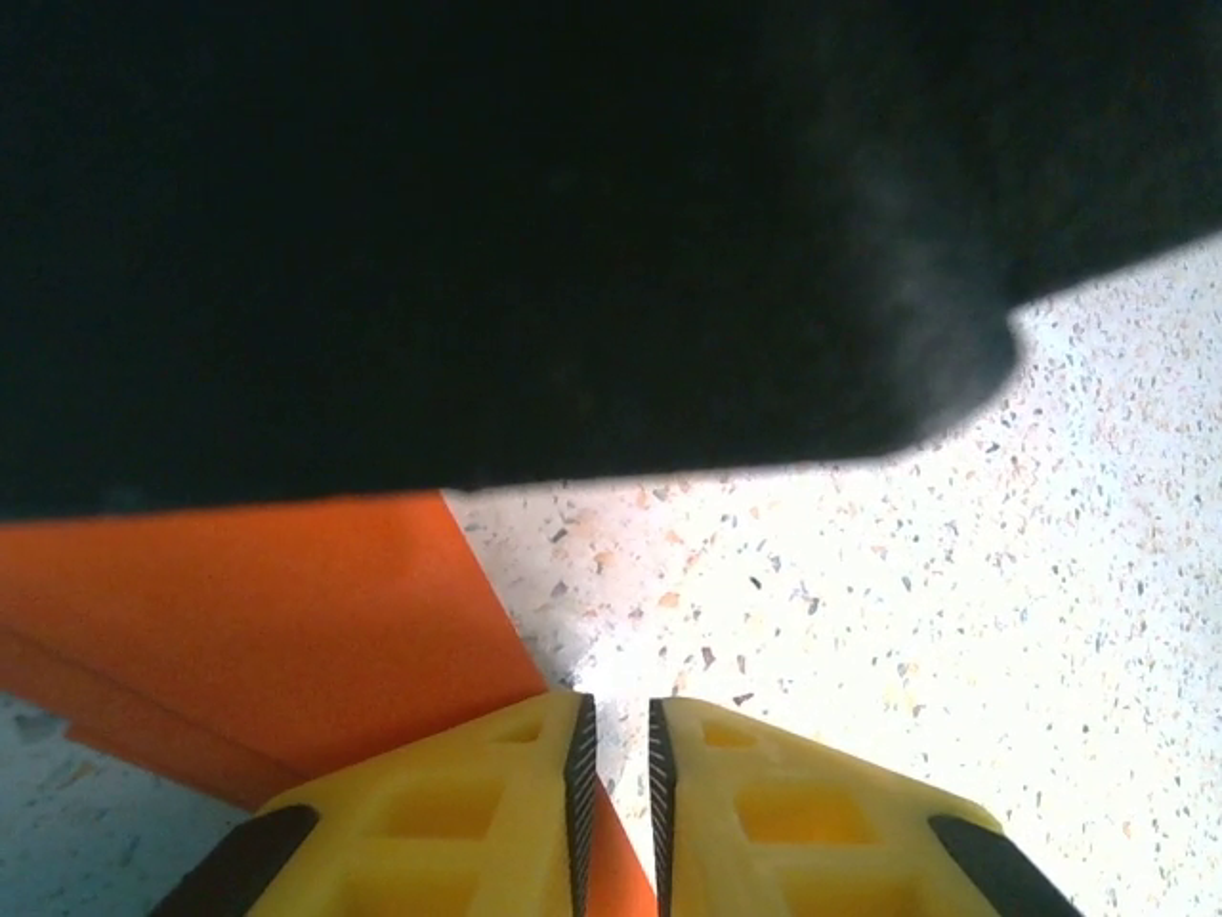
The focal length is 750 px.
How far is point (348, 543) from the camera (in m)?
0.081
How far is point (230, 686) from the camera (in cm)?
7.4
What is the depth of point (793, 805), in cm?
7.0
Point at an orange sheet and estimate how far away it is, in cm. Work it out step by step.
Pixel: (316, 635)
Opposite edges: (59, 660), (510, 624)
Size in the image = √((510 − 59)² + (660 − 624)²) = 452 px
Physical size ≈ 4.5 cm
Distance from the camera = focal length × physical size ÷ size in the image = 750 × 4.5 ÷ 452 = 7.5 cm
